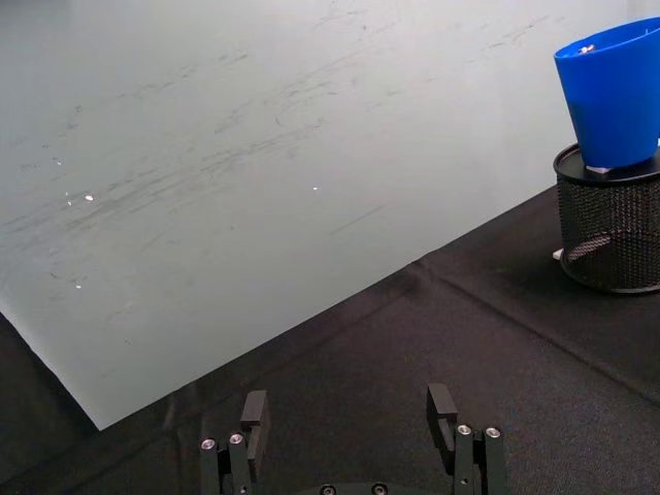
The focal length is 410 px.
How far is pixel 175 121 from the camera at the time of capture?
1.988 ft

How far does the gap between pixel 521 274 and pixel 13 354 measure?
2.141 feet

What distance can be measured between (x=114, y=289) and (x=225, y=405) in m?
0.381

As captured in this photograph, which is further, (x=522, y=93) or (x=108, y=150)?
(x=522, y=93)

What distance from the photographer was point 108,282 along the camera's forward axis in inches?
25.16

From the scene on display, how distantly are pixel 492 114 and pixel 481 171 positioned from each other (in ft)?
0.363

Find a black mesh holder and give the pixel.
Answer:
[611,232]

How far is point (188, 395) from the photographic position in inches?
15.75

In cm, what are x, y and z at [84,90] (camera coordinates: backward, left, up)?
(-55.6, 34.3, 20.8)

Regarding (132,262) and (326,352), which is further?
(132,262)

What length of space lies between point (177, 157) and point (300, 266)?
27.9cm

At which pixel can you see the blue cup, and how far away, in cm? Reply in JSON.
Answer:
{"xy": [608, 93], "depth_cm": 25.4}

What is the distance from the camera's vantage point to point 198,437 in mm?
344

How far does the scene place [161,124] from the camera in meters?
0.601

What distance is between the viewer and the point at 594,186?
11.18 inches

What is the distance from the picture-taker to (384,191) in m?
0.755

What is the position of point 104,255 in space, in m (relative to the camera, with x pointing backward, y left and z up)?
(-0.625, 0.352, -0.023)

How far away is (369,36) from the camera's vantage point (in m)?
0.667

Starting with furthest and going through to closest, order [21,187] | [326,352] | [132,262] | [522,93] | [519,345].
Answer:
[522,93], [132,262], [21,187], [326,352], [519,345]
